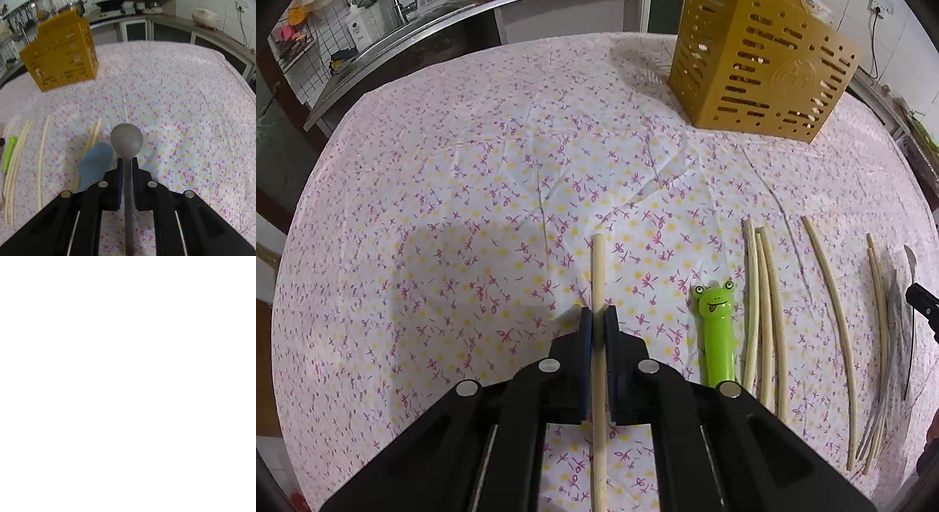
| point-to-point distance pixel (95, 74)–pixel (205, 187) (cm) | 28.4 |
| Euclidean distance pixel (124, 104) to pixel (73, 177) (cm) | 13.4 |
| Distance (pixel (147, 193), pixel (40, 142)) (cm) | 19.1 |
| pixel (124, 104) distance from viewpoint (cm) | 19.3 |
| pixel (147, 193) distance to camera (cm) | 7.0 |
| pixel (73, 177) depth estimate (cm) | 14.0 |
| pixel (78, 119) minus pixel (205, 187) depth (cm) | 7.0 |
| farthest of pixel (95, 74) and pixel (40, 142) | pixel (95, 74) |
